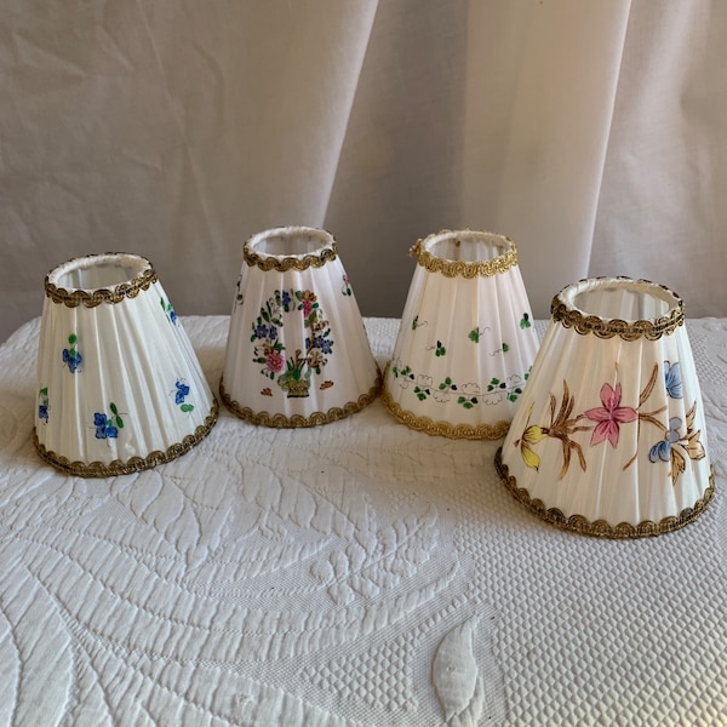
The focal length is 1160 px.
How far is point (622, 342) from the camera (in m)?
0.609
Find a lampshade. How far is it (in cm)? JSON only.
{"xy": [612, 416], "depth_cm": 61.9}
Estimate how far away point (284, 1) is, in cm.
85.7
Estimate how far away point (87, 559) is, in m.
0.648
